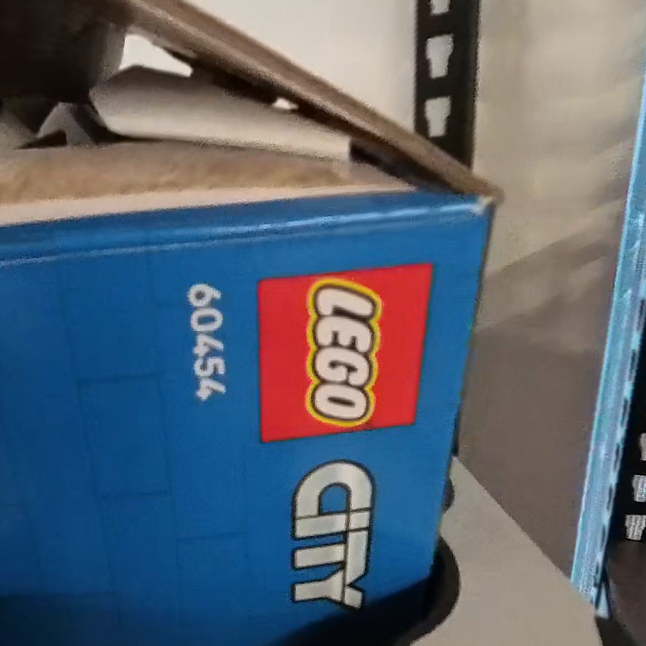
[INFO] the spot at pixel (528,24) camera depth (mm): 438
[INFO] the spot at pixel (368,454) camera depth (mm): 82
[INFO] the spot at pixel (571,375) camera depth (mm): 467
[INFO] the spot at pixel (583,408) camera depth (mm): 469
